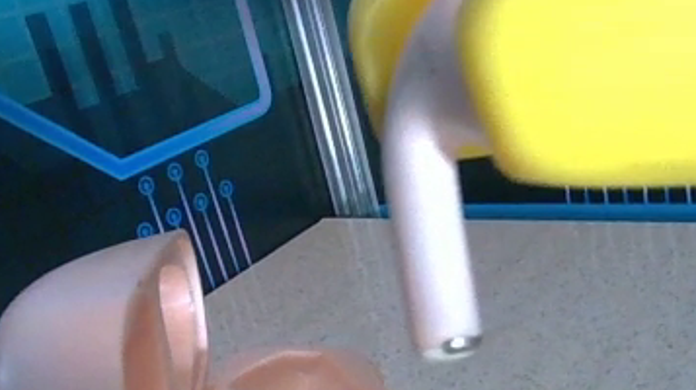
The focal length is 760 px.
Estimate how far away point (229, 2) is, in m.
0.778
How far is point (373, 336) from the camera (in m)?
0.581
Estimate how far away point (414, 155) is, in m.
0.062
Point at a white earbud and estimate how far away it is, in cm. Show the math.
Pixel: (433, 240)
Edge pixels: (433, 0), (433, 359)
Size in pixels = 359 − 0 = 359 px
Physical size ≈ 2.9 cm
Depth = focal length × physical size ÷ size in pixels = 760 × 2.9 ÷ 359 = 6.1 cm
